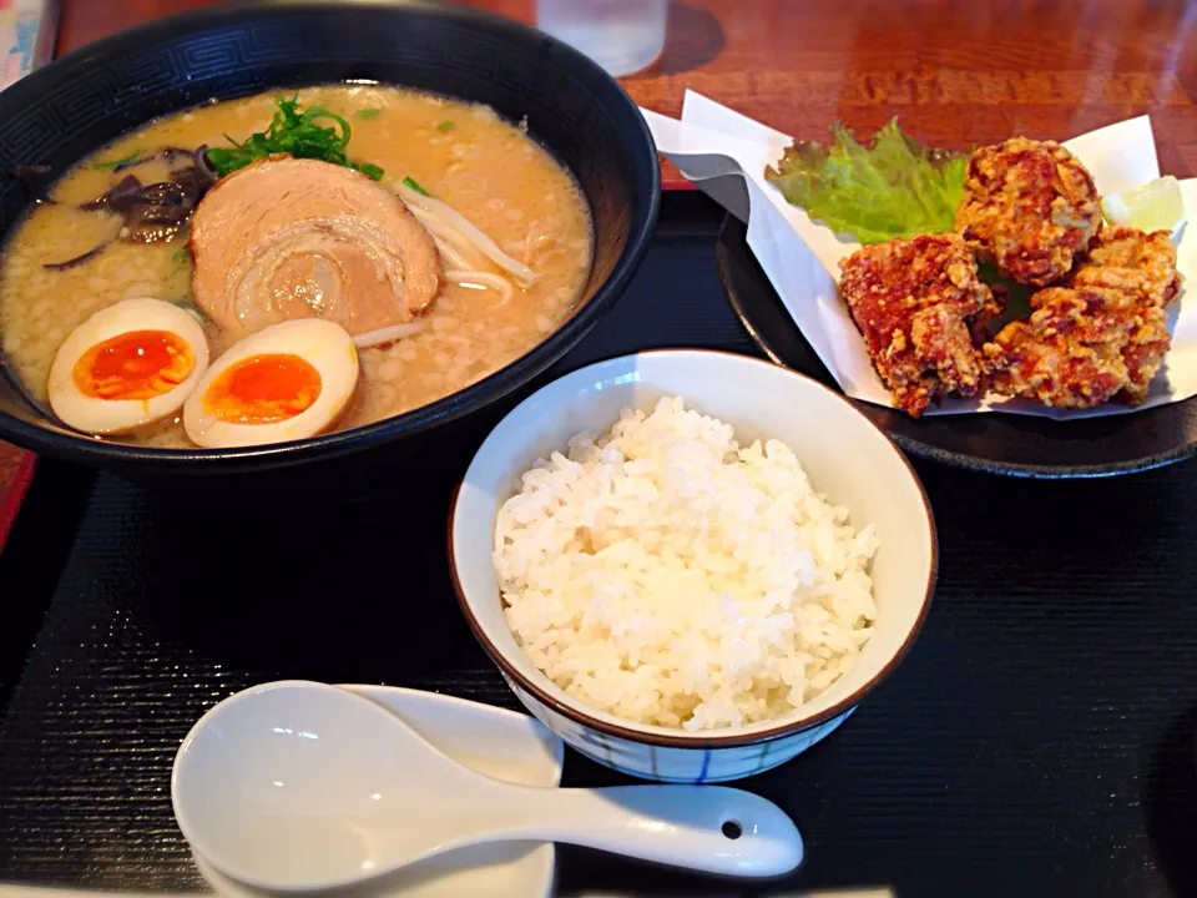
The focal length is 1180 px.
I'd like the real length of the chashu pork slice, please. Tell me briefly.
I'd say 7.8 centimeters.
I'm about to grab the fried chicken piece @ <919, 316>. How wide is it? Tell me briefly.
Close to 4.2 centimeters.
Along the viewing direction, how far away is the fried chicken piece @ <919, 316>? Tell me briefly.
Close to 35.5 centimeters.
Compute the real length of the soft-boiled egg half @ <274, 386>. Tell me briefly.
5.3 centimeters, roughly.
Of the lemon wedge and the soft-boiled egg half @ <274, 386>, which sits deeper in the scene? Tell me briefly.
The lemon wedge lies farther out.
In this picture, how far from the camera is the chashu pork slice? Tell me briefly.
Its depth is about 37.1 centimeters.
